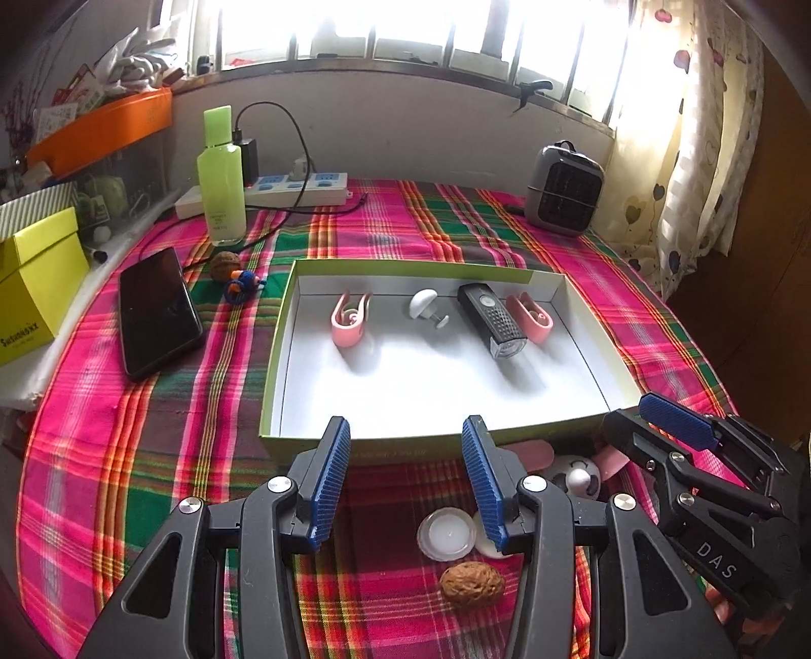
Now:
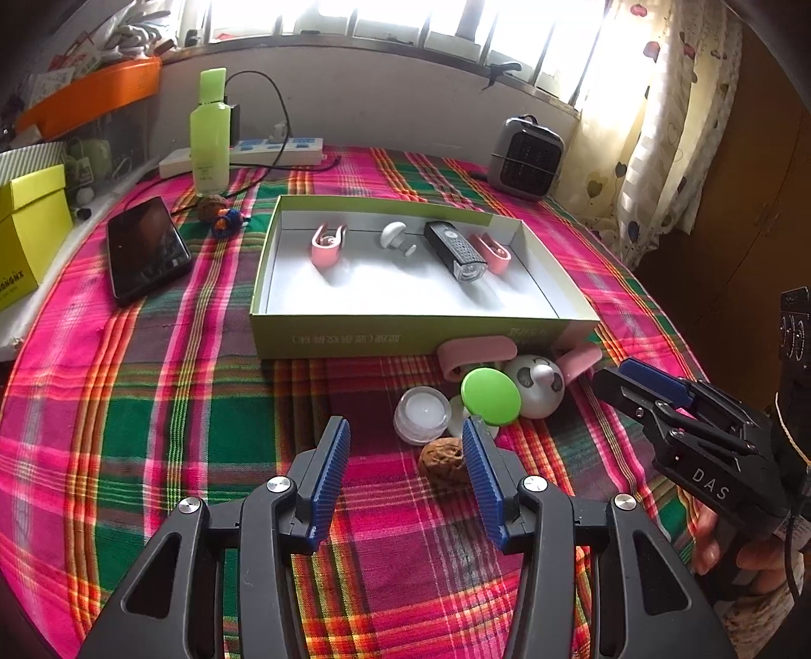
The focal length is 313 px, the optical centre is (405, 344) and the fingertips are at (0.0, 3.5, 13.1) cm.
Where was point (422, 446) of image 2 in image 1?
[444, 566]
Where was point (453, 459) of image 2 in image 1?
[472, 591]
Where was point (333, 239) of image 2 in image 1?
[355, 315]
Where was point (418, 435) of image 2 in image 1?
[441, 558]
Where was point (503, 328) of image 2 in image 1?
[540, 432]
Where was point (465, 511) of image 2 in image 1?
[481, 621]
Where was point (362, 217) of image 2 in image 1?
[388, 281]
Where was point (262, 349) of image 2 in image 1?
[277, 458]
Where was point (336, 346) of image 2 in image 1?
[356, 460]
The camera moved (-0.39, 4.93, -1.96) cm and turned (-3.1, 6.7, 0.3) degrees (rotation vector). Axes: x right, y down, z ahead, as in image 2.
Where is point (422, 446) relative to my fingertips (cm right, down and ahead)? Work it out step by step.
In image 1: (444, 566)
Lens distortion: too large to triangulate
Depth by eye ≈ 15.7 cm
Right of the camera ≈ 0.9 cm
Down from the camera ≈ 5.3 cm
Offset = (right, down, depth) − fingertips = (0.9, 5.3, 15.7) − (0.0, 3.5, 13.1) = (0.9, 1.8, 2.6) cm
Between the fingers? no
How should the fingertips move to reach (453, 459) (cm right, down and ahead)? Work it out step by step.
In image 1: (472, 591)
Lens distortion: too large to triangulate
Depth by eye ≈ 12.7 cm
Right of the camera ≈ 2.1 cm
Down from the camera ≈ 4.9 cm
Offset = (right, down, depth) − fingertips = (2.1, 4.9, 12.7) − (0.0, 3.5, 13.1) = (2.1, 1.4, -0.4) cm
Between the fingers? maybe
